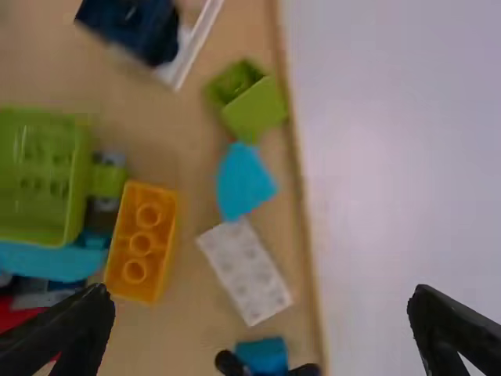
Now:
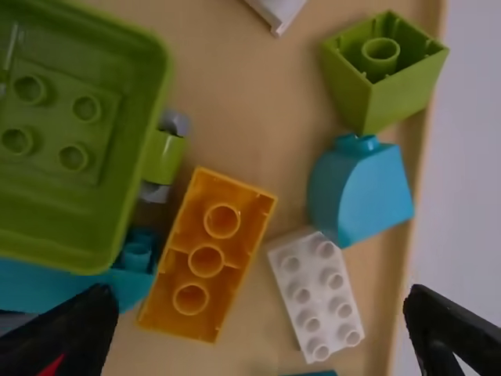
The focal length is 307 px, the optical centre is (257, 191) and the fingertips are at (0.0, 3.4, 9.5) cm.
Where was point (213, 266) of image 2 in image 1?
[147, 248]
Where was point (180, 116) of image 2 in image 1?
[119, 152]
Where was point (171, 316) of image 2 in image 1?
[124, 284]
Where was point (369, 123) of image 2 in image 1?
[240, 134]
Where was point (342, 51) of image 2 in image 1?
[217, 92]
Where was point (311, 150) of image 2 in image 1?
[216, 159]
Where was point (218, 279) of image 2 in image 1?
[151, 255]
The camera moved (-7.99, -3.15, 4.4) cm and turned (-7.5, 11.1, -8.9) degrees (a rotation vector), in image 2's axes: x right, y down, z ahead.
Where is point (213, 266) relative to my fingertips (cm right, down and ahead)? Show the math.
In image 1: (147, 248)
Lens distortion: small
Without the rotation = (147, 248) rotated by (7.5, -11.1, 8.9) degrees = (71, 187)
Parallax in x = 71 - 213 = -142 px
Pixels from centre = 71 - 257 = -186 px
Depth = (focal length * move right - pixels from centre * move ahead) / parallax = (307 * (-7.99) - (-186) * 4.4) / (-142) = (-2452.93 - (-818.4)) / (-142) = -1634.53 / (-142) = 11.5 cm
Right of the camera = (x - centre x) * depth / focal length = (213 - 257) * 11.5 / 307 = -1.6 cm
Down from the camera = (y - centre y) * depth / focal length = (266 - 191) * 11.5 / 307 = 2.8 cm
Offset = (right, down, depth) - fingertips = (-1.6, 2.8, 11.5) - (0.0, 3.4, 9.5) = (-1.6, -0.6, 2.0) cm
If I closed now, would that point be between the fingertips? no
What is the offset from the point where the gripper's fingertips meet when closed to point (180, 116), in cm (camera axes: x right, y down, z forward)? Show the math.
In image 1: (119, 152)
Lens distortion: small
Without the rotation = (119, 152) rotated by (7.5, -11.1, 8.9) degrees = (46, 74)
Parallax in x = 46 - 180 = -134 px
Pixels from centre = 46 - 257 = -211 px
Depth = (focal length * move right - pixels from centre * move ahead) / parallax = (307 * (-7.99) - (-211) * 4.4) / (-134) = (-2452.93 - (-928.4)) / (-134) = -1524.53 / (-134) = 11.4 cm
Right of the camera = (x - centre x) * depth / focal length = (180 - 257) * 11.4 / 307 = -2.9 cm
Down from the camera = (y - centre y) * depth / focal length = (116 - 191) * 11.4 / 307 = -2.8 cm
Offset = (right, down, depth) - fingertips = (-2.9, -2.8, 11.4) - (0.0, 3.4, 9.5) = (-2.9, -6.2, 1.9) cm
If I closed now, would that point be between the fingertips? no
